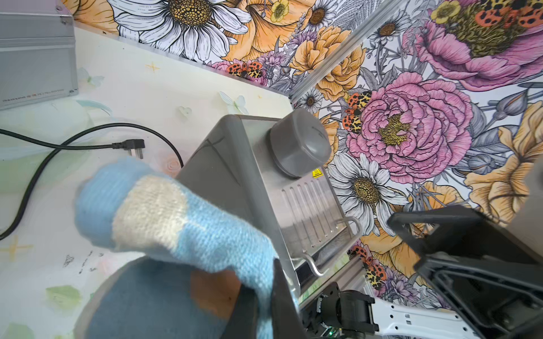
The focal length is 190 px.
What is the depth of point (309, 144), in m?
0.210
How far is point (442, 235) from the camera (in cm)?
20.2
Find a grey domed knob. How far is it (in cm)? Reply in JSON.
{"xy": [298, 137], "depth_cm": 20.6}
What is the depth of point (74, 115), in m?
0.357
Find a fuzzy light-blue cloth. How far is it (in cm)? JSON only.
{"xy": [136, 211], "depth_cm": 7.6}
